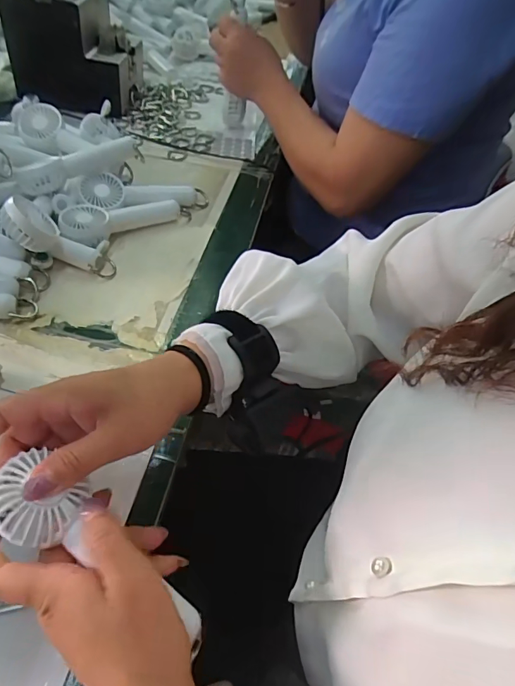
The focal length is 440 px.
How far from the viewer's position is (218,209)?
601mm

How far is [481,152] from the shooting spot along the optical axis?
671 mm

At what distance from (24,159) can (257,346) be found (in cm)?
42.0

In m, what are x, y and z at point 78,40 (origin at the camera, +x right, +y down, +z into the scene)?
(-0.271, -0.444, 0.656)

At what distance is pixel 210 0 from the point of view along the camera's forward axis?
3.425 feet

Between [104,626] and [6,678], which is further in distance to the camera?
[6,678]

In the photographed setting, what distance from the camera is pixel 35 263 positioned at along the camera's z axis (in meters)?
0.455

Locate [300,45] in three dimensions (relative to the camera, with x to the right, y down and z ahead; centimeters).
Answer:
(6.5, -51.8, 83.9)

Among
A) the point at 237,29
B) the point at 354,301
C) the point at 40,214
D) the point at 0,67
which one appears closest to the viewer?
the point at 354,301

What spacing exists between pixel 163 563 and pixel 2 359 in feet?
0.819

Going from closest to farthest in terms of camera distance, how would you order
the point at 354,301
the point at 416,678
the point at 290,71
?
1. the point at 416,678
2. the point at 354,301
3. the point at 290,71

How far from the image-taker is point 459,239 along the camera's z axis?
31.0 centimetres

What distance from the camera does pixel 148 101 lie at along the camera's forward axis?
766 mm

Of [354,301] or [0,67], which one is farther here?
[0,67]

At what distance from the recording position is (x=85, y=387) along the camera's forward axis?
0.806ft

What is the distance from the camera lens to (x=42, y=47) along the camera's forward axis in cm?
66.1

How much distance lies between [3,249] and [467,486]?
462 millimetres

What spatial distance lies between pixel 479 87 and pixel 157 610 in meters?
0.568

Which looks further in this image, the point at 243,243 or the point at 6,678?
the point at 243,243

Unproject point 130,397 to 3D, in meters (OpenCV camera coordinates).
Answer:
(-0.076, 0.033, 0.248)

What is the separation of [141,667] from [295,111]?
0.667 metres

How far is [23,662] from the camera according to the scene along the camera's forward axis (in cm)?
23.4

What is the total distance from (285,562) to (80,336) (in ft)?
0.911
